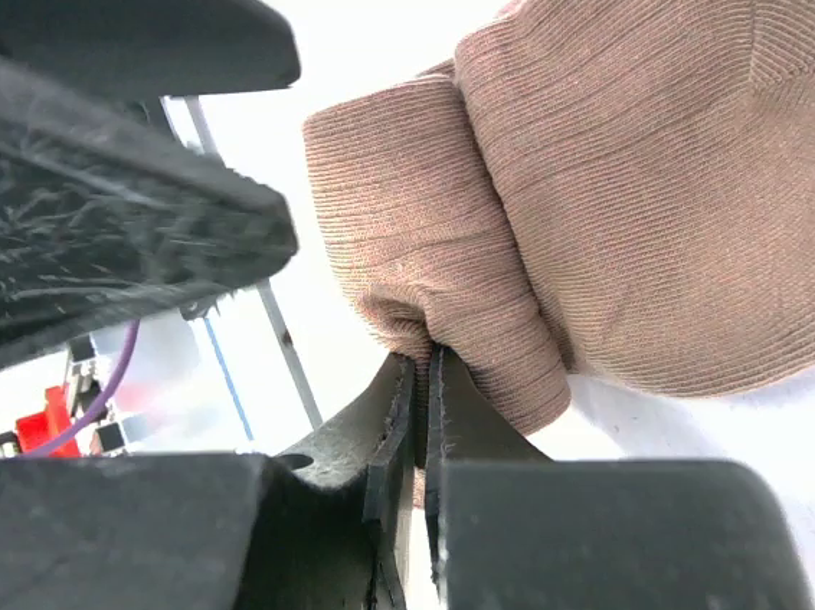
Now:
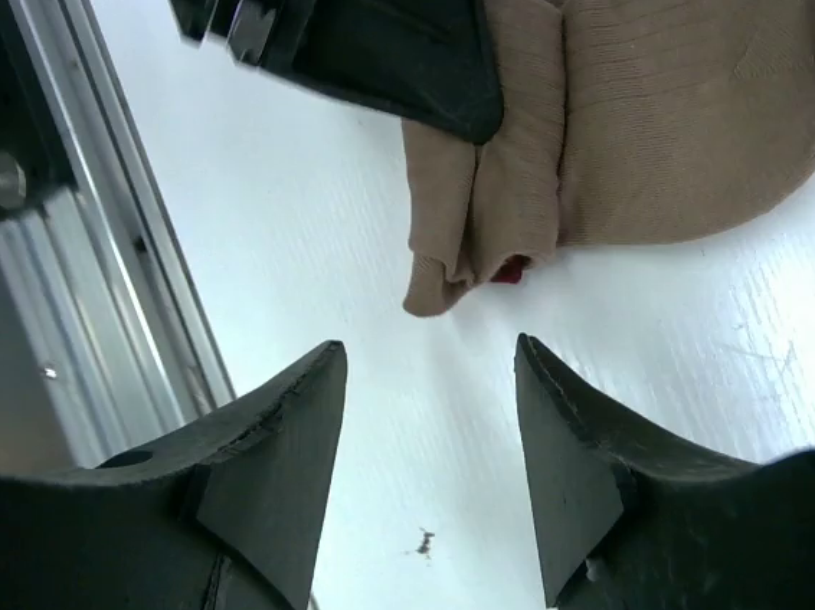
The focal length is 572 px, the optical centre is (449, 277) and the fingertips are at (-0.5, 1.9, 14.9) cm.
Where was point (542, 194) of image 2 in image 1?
[511, 329]
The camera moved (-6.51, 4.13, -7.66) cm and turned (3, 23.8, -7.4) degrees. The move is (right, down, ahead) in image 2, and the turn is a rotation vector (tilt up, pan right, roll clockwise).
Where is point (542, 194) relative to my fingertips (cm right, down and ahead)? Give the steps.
Same point in image 1: (511, 329)
Lens distortion: small
Without the rotation = (511, 329) rotated by (-3, -23.8, 7.4) degrees = (258, 355)
Disparity in x = 258 - 542 = -284 px
Pixels from centre = 258 - 449 = -191 px
Depth = (focal length × move right - pixels from centre × move ahead) / disparity = (572 × (-6.51) - (-191) × (-7.66)) / (-284) = (-3723.72 - 1463.06) / (-284) = -5186.78 / (-284) = 18.3 cm
Right of the camera = (x - centre x) × depth / focal length = (542 - 449) × 18.3 / 572 = 3.0 cm
Down from the camera = (y - centre y) × depth / focal length = (194 - 277) × 18.3 / 572 = -2.7 cm
Offset = (right, down, depth) - fingertips = (3.0, -2.7, 18.3) - (-0.5, 1.9, 14.9) = (3.5, -4.6, 3.4) cm
Would closing now pinch that exact spot? no
